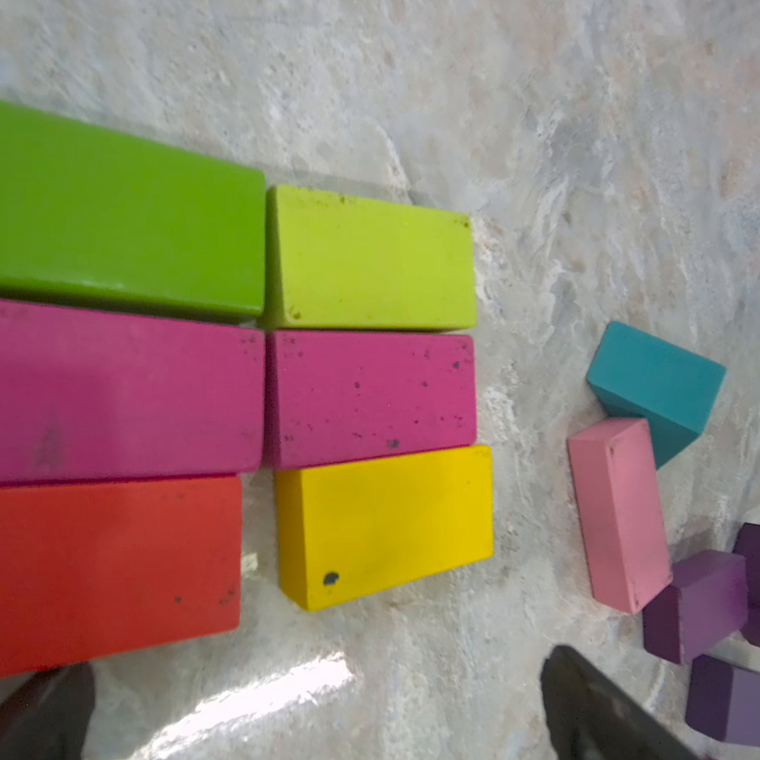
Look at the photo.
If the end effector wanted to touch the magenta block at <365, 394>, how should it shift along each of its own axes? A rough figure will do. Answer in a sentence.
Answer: Move 1 centimeter right, 4 centimeters up and 4 centimeters forward.
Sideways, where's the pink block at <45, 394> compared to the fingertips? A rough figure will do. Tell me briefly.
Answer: Close to 5 centimeters left.
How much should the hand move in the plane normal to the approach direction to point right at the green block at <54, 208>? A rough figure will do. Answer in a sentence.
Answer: That's 5 centimeters left and 8 centimeters up.
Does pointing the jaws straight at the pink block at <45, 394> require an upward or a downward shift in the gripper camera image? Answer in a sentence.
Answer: Shift up.
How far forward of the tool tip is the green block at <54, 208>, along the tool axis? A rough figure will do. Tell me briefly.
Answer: About 3 centimeters along the axis.
